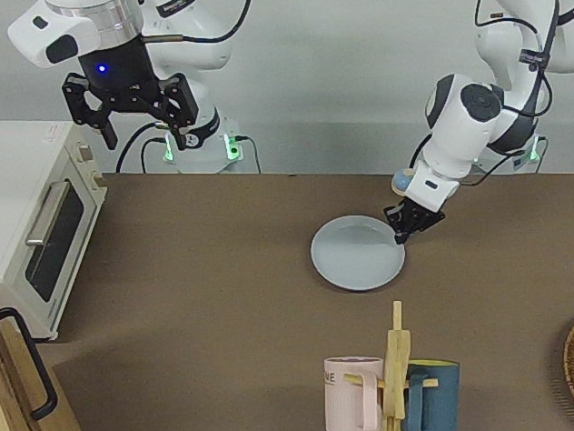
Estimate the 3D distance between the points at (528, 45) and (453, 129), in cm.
21.3
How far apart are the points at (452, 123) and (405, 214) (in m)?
0.22
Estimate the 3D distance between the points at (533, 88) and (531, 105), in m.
0.03
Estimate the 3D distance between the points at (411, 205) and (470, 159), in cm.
14.8
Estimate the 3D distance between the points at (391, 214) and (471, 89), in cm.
27.2
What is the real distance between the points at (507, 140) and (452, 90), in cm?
13.1
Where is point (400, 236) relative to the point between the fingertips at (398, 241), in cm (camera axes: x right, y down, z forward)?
0.4, -0.7, -2.7
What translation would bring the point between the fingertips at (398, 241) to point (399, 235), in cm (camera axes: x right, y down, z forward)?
0.0, -0.9, -2.9
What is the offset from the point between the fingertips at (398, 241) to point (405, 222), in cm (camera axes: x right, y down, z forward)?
1.0, -3.3, -6.0
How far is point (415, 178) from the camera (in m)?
0.93
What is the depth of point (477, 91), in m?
0.86
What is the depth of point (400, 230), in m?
1.09
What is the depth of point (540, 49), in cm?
91.1
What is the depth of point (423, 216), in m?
1.05
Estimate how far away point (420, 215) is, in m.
1.06
